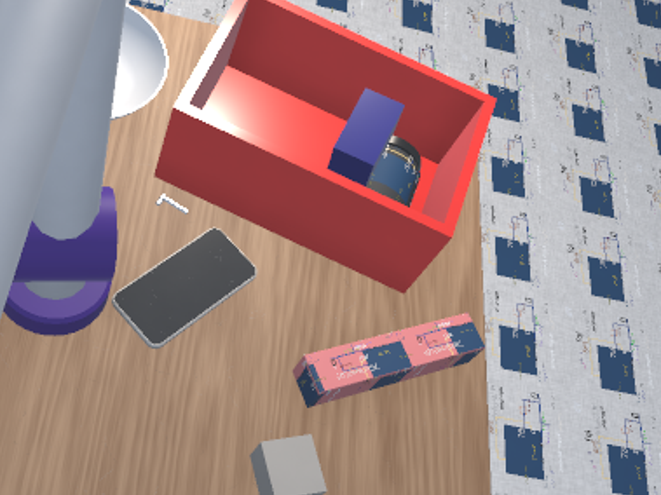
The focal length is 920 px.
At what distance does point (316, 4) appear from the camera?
83.30 inches

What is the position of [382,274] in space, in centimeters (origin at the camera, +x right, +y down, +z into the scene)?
(5.4, 2.9, 100.5)

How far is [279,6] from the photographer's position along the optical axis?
39.80 inches

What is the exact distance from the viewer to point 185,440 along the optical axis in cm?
85.6

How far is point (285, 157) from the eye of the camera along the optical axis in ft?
2.98

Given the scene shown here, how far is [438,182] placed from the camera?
1069 mm

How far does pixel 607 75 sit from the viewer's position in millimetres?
2291

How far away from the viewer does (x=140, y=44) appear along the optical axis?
3.435ft

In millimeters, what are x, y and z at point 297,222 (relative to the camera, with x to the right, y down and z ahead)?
(-36, -26, 979)

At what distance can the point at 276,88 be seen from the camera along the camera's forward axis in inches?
43.60

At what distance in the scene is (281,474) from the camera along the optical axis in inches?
32.56

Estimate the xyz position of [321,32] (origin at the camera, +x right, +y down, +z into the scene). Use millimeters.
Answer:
(-12, -233, 1022)
